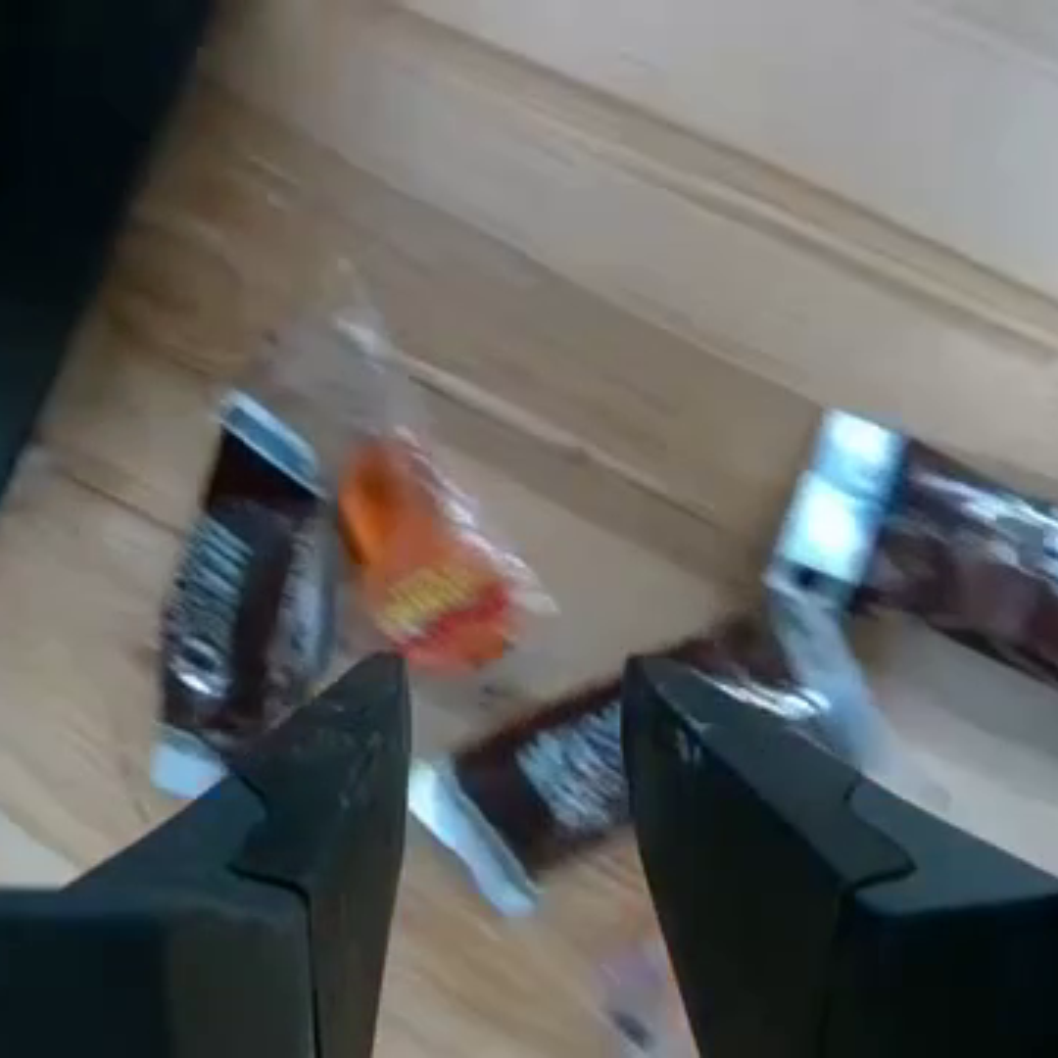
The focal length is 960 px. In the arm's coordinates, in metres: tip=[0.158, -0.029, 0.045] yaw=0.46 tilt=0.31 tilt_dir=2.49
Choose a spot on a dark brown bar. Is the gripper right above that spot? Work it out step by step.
Dark brown bar: at (577, 771)
Going straight down, the gripper lands at: (548, 617)
Offset right in the picture ≈ 0.005 m
Offset up in the picture ≈ -0.025 m
Picture right, in the arm's axes = (cos(yaw), sin(yaw)) = (cos(0.46), sin(0.46)) = (0.896, 0.444)
Picture up, in the arm's axes = (-sin(yaw), cos(yaw)) = (-0.444, 0.896)
Move = offset right × picture right + offset up × picture up = 0.005 × (0.896, 0.444) + (-0.025) × (-0.444, 0.896) = (0.016, -0.020) m
New position = tip + move = (0.158, -0.029) + (0.016, -0.020) = (0.174, -0.049) m
Length of the move = √(0.016² + (-0.020)²) = 0.026 m
Lined up (within 0.02 m)? 0.026 ≥ 0.02, so no
